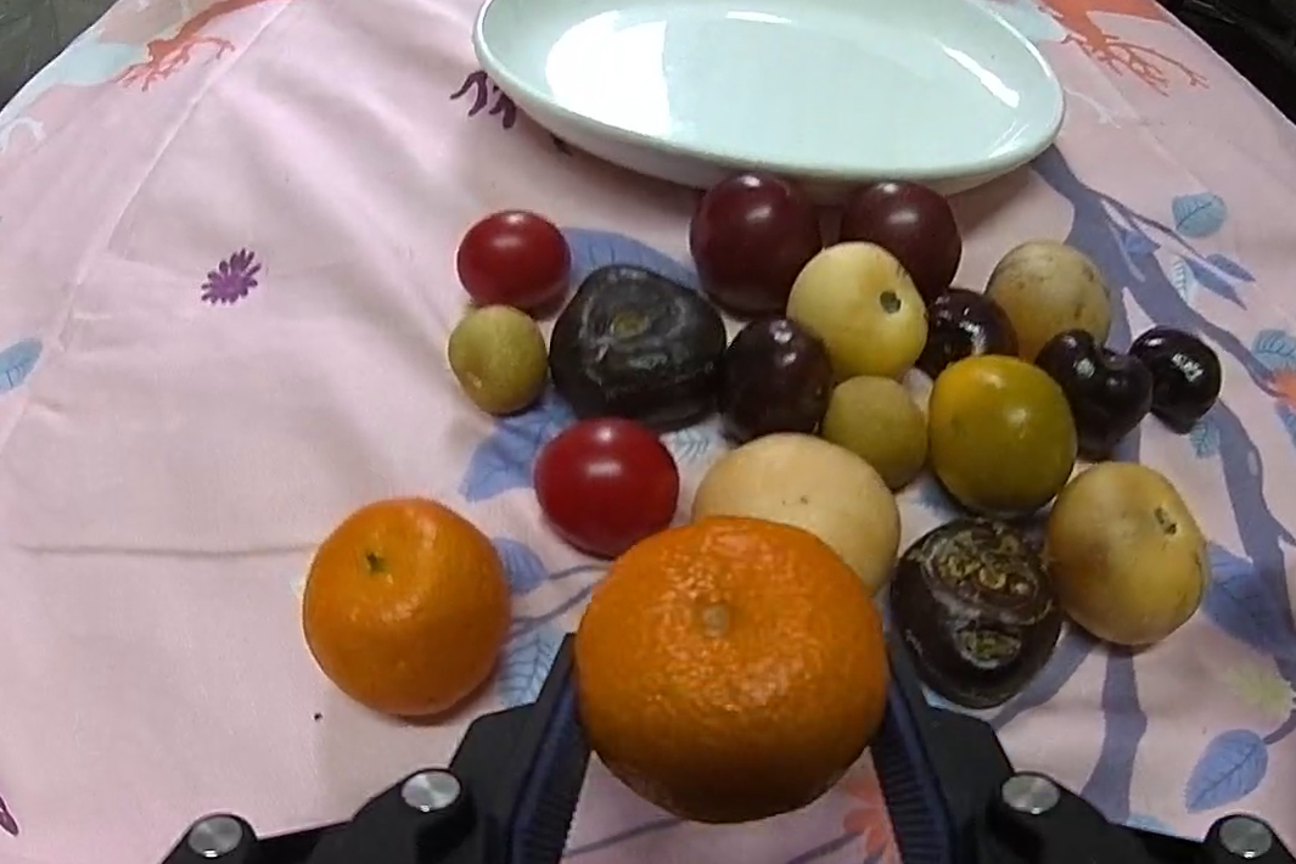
If you sort the mandarin seen at (730, 662) and the pale round fruit seen at (1123, 536) by negative x ascending, which is at index 0, the pale round fruit seen at (1123, 536) or the mandarin seen at (730, 662)? -> the pale round fruit
After rotating the image 180 degrees, does the pale round fruit seen at (1123, 536) appear to the left of the mandarin seen at (730, 662)? -> yes
Rebuilding this photo as paper cutout layers, should the pale round fruit seen at (1123, 536) be placed behind the mandarin seen at (730, 662)? -> yes
